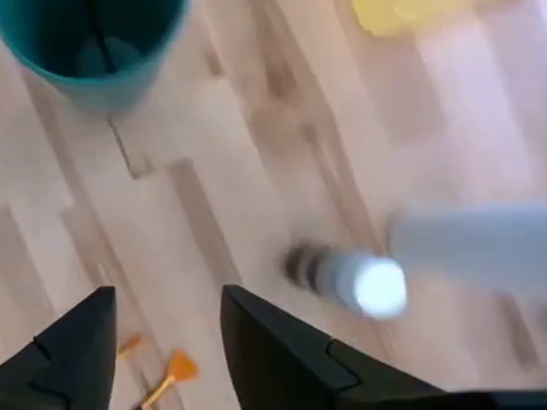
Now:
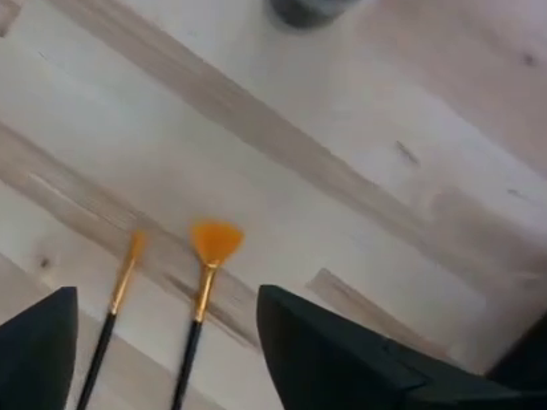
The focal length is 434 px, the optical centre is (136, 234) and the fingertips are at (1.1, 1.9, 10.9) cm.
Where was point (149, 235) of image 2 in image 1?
[145, 341]
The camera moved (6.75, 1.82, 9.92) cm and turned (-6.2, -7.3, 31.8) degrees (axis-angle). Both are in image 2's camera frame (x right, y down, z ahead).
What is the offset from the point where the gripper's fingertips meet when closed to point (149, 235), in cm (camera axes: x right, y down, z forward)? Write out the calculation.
In image 1: (145, 341)
Lens distortion: small
Corrected for the turn = (145, 341) rotated by (6.2, 7.3, -31.8) degrees = (240, 260)
Shift in x = 240 − 149 = 91 px
Pixels from centre = 240 − 136 = 104 px
Depth = (focal length × move right − pixels from centre × move ahead) ÷ shift = (434 × 6.75 − 104 × 9.92) ÷ 91 = (2929.5 − 1031.68) ÷ 91 = 1897.82 ÷ 91 = 20.9 cm
Right of the camera = (x − centre x) × depth ÷ focal length = (149 − 136) × 20.9 ÷ 434 = 0.6 cm
Down from the camera = (y − centre y) × depth ÷ focal length = (235 − 234) × 20.9 ÷ 434 = 0.0 cm
From the fingertips = (right, down, depth) − fingertips = (0.6, 0.0, 20.9) − (1.1, 1.9, 10.9) = (-0.5, -1.9, 10.0) cm
Would the fingertips close on that exact spot? no
